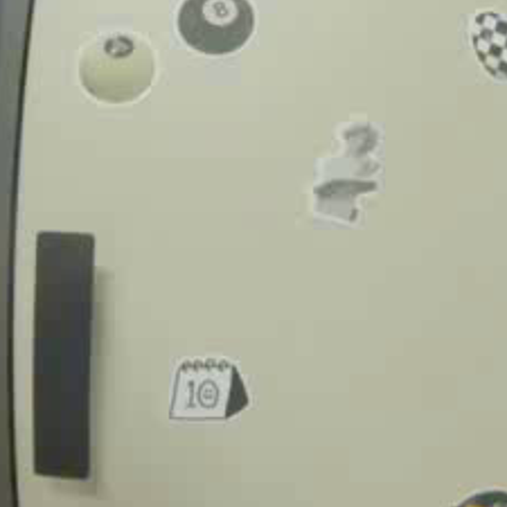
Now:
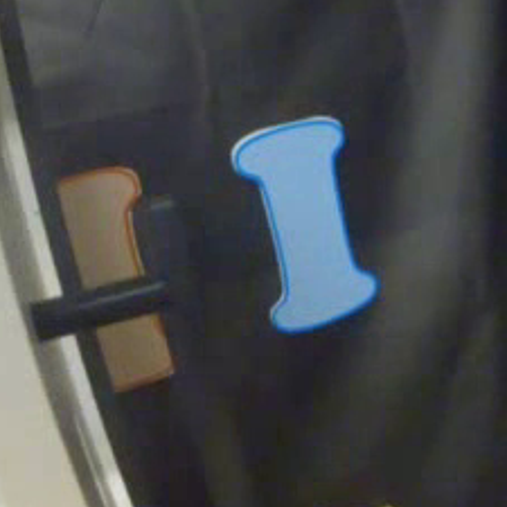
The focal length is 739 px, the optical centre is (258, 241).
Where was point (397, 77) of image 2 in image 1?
out of view
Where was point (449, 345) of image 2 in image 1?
out of view
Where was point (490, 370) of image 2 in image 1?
out of view
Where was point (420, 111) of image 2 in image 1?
out of view
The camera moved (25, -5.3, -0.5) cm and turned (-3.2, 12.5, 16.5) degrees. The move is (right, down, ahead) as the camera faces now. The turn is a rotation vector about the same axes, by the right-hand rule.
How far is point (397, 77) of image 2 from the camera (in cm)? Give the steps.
Match in image 1: out of view, so can't triangulate
Depth ≈ 100.6 cm
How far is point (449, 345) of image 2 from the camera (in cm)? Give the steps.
Match in image 1: out of view, so can't triangulate
Depth ≈ 103.5 cm
